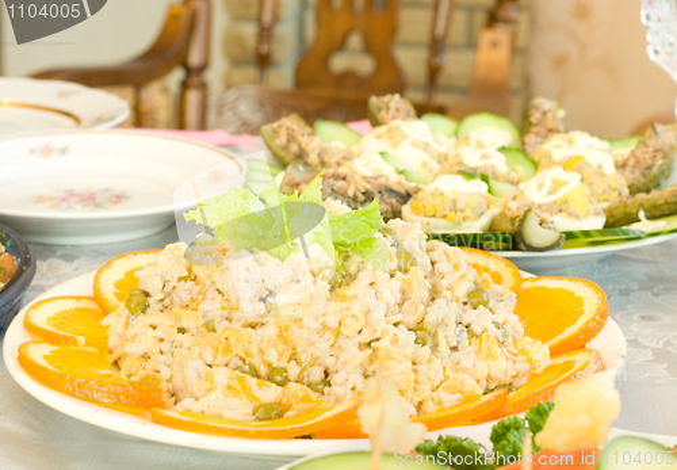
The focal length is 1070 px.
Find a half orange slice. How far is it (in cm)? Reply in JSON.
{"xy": [256, 428], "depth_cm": 39.3}
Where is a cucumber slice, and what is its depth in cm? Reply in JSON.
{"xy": [477, 240], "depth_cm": 57.4}
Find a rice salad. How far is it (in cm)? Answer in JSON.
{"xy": [322, 320], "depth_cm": 43.1}
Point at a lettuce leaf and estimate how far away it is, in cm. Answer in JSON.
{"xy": [293, 224], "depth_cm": 44.5}
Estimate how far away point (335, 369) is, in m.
0.43
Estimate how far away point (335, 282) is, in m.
0.44
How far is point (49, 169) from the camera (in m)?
0.72
